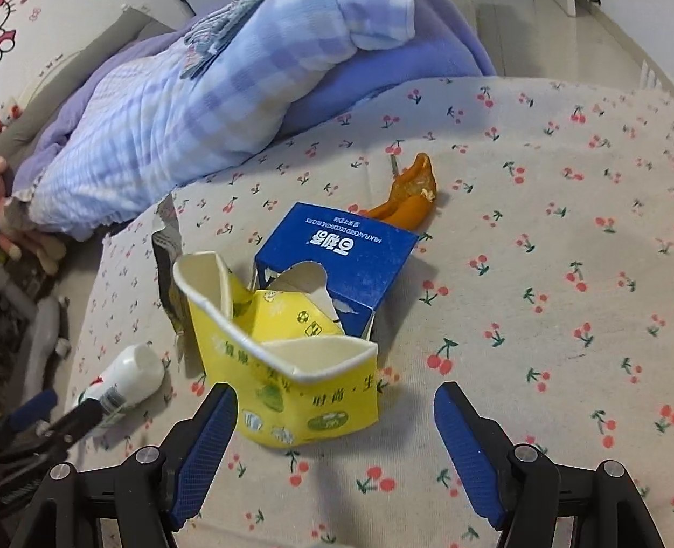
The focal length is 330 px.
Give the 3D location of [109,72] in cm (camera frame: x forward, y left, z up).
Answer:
(96.0, 94.2, 87.2)

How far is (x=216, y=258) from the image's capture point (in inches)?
6.36

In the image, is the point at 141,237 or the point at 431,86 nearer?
the point at 431,86

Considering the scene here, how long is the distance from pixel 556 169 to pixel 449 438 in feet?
0.599

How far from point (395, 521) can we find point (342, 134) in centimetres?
27.0

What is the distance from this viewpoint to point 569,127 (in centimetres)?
18.5

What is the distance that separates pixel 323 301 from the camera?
16.3 centimetres

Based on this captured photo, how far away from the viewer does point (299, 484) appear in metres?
0.138

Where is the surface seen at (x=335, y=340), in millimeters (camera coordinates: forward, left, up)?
(121, 1, -24)

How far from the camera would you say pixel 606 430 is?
0.099m

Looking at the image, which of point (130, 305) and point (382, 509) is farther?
point (130, 305)

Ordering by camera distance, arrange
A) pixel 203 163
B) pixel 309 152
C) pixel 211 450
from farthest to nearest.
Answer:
pixel 203 163 → pixel 309 152 → pixel 211 450

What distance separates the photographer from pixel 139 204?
49.2 centimetres

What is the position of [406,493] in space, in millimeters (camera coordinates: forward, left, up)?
(120, -31, -95)

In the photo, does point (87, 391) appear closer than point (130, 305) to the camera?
Yes

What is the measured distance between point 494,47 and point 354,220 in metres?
1.215

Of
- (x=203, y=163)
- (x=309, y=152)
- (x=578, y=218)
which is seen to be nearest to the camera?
(x=578, y=218)

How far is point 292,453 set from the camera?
0.487 ft

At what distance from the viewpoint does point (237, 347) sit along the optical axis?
4.73 inches

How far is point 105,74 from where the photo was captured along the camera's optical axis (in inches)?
38.63

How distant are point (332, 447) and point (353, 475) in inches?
0.70

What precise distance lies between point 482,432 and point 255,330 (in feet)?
0.354

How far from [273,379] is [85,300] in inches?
50.29
